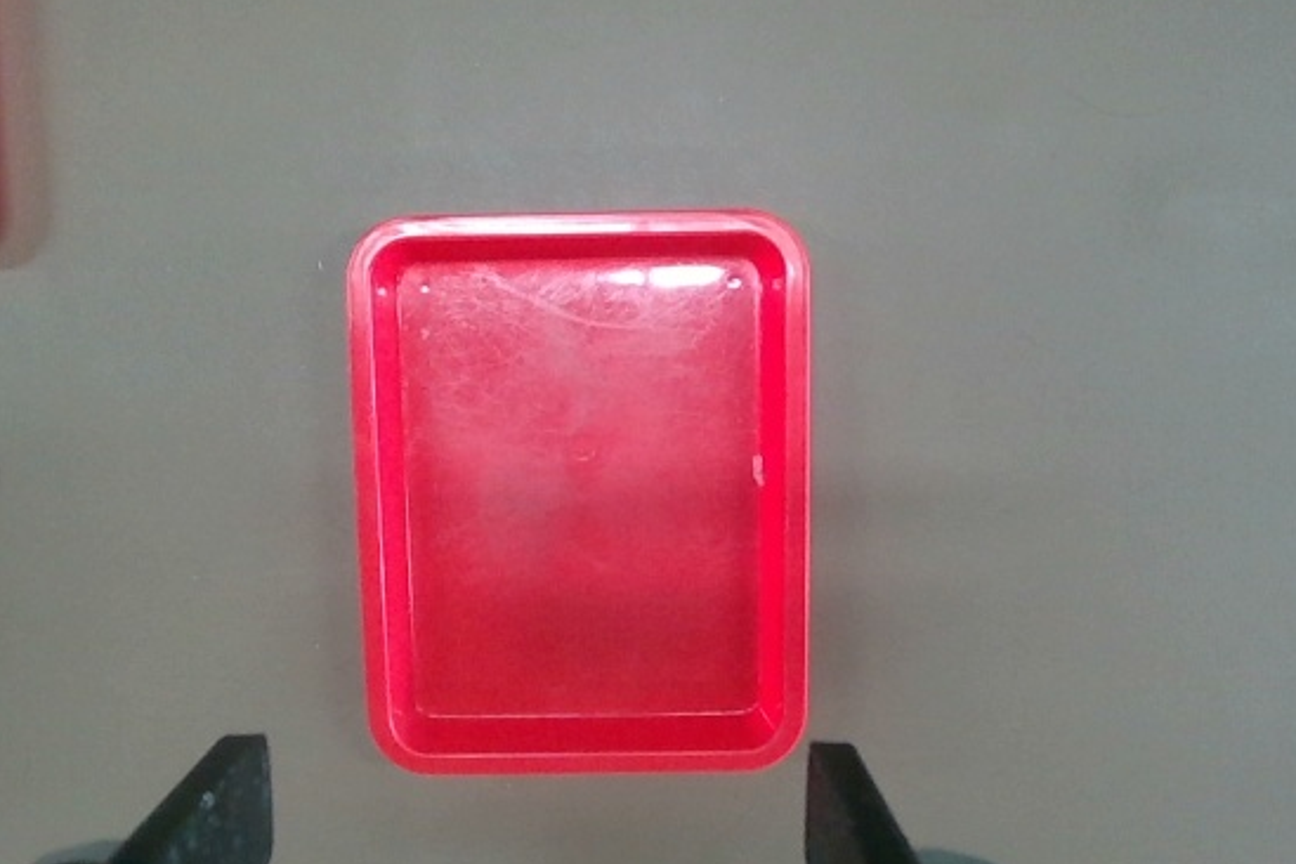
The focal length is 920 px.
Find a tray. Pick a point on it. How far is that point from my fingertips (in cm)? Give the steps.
Where the fingertips would meet: at (547, 761), depth ≈ 16.4 cm
Tray: at (579, 388), depth ≈ 55.8 cm
Ahead = object depth − fingertip depth = 55.8 − 16.4 = 39.4 cm
Right of the fingertips ≈ -0.6 cm
Down from the fingertips ≈ -8.4 cm
Total distance = √(ahead² + right² + down²) = √(39.4² + (-0.6)² + (-8.4)²) = 40.3 cm
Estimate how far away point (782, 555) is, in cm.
54.5
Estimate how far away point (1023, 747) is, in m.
0.58
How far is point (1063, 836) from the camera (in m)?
0.58
